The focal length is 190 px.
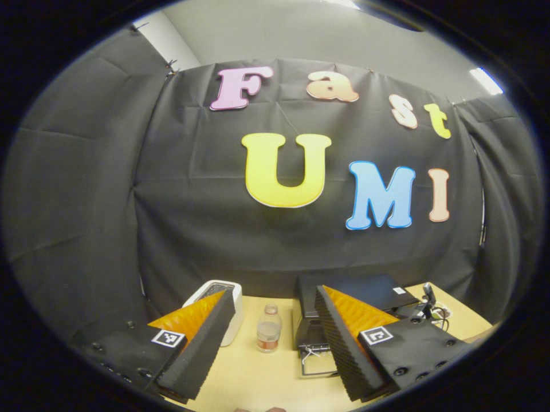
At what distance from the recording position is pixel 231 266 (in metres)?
0.737

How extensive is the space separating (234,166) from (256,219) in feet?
0.857

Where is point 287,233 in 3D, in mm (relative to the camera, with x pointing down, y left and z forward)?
(126, -52, 724)

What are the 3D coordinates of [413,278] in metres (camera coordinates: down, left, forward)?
(0.439, -0.749, 0.699)

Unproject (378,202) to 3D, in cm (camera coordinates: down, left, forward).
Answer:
(-1.7, -44.7, 69.7)

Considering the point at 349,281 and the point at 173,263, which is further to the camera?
the point at 173,263

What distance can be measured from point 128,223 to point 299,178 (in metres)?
0.807

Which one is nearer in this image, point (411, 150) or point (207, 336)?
point (207, 336)

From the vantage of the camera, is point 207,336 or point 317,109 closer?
point 207,336

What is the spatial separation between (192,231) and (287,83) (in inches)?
35.58

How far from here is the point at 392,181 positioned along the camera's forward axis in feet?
2.264

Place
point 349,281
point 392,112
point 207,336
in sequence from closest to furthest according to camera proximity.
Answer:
point 207,336
point 349,281
point 392,112

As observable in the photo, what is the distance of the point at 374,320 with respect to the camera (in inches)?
3.04

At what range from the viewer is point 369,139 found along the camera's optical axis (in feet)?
2.274

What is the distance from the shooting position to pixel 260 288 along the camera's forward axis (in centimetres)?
74.4

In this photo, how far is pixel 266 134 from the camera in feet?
2.315

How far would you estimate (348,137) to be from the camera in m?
0.700

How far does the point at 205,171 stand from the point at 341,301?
0.738 meters

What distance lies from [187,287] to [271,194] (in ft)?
2.254

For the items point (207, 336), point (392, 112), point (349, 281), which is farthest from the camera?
point (392, 112)

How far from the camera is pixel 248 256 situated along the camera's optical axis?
0.728 metres

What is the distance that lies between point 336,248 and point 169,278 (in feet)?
2.745

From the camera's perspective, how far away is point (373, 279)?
0.525 meters
